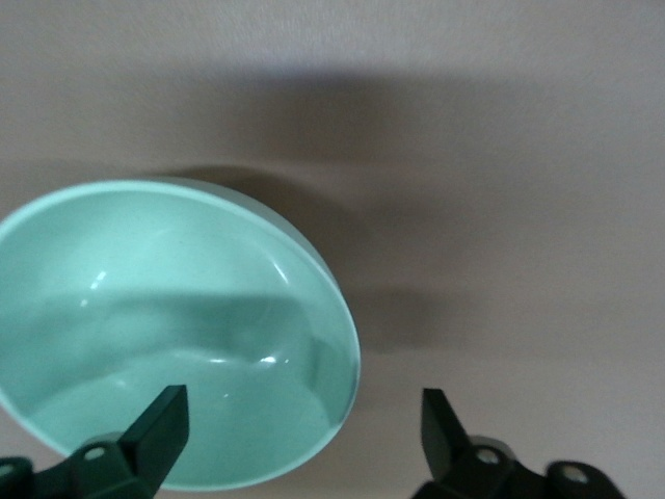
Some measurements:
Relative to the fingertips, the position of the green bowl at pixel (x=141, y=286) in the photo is higher.
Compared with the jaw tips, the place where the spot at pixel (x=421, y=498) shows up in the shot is lower.
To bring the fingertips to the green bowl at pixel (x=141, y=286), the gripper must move 7.4 cm to the left, 4.2 cm up and 1.9 cm forward.
